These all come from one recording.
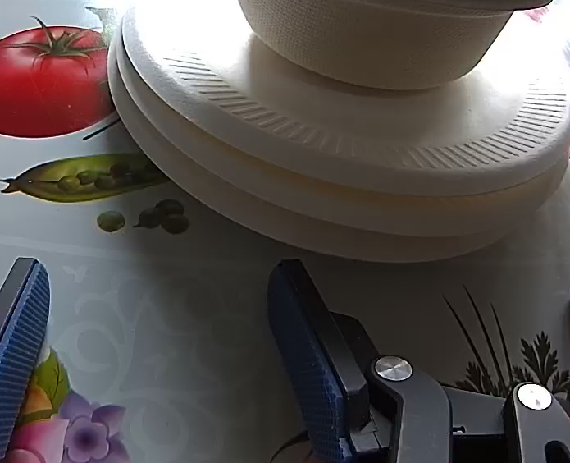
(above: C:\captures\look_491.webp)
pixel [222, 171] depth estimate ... 126mm
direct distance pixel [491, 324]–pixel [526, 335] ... 13mm
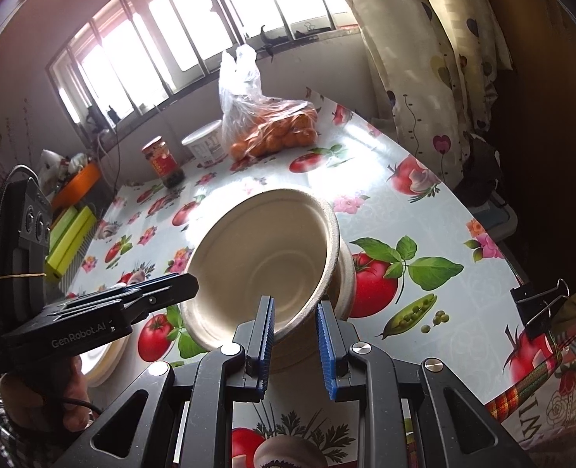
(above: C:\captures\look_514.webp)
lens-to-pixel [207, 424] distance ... 44mm
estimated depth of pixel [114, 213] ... 603mm
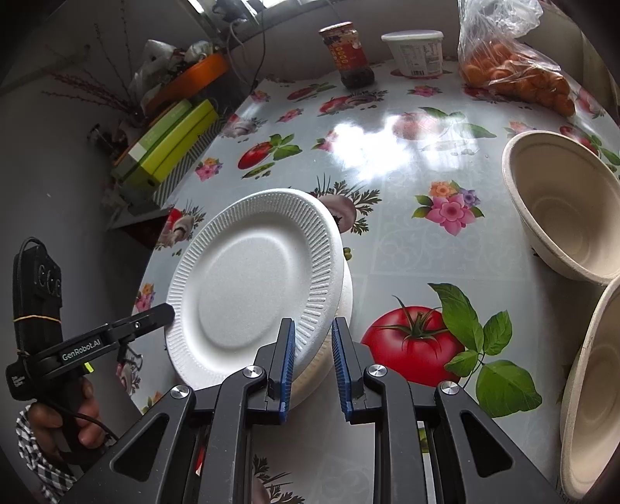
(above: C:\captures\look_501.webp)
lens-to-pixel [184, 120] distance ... 458mm
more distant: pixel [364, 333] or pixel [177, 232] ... pixel [177, 232]
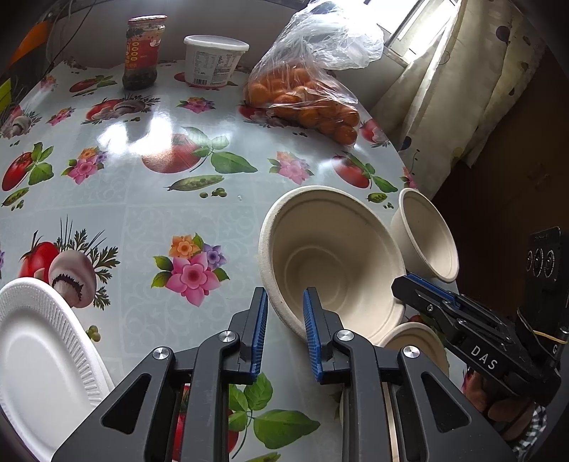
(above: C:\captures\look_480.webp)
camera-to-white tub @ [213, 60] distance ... 253mm
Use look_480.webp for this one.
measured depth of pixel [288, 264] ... 176mm
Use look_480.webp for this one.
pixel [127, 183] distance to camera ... 165mm
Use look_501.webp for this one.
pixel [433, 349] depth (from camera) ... 123mm
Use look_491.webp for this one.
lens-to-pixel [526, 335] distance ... 141mm
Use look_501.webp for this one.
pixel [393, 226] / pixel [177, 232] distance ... 318mm
